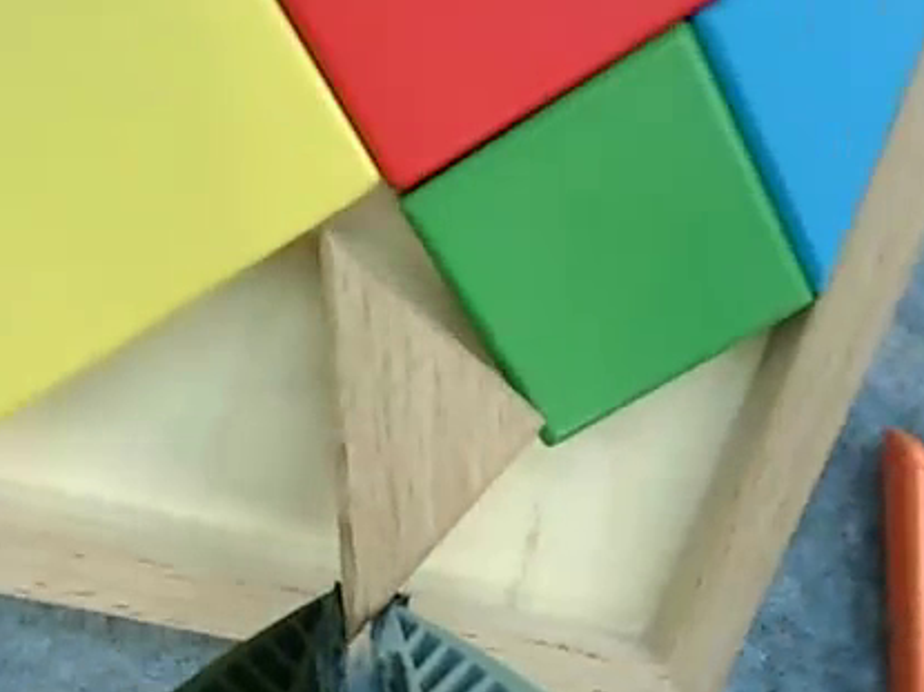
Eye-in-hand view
Width across the green square seen at (611, 232), please.
A) 3.5 centimetres
B) 2.5 centimetres
Answer: A
How distant is the plain wooden triangle seen at (419, 399) from the yellow triangle seen at (96, 147)?
A) 6.7 centimetres
B) 10.0 centimetres
C) 4.5 centimetres
D) 14.8 centimetres
Answer: C
depth from camera for the red triangle seen at (502, 23)
A) 10.4 centimetres
B) 6.6 centimetres
C) 16.3 centimetres
D) 25.5 centimetres
Answer: A
How far apart are the green square seen at (611, 232) and the red triangle seen at (502, 23) in real space, point to point?
A) 4.4 centimetres
B) 2.6 centimetres
Answer: B
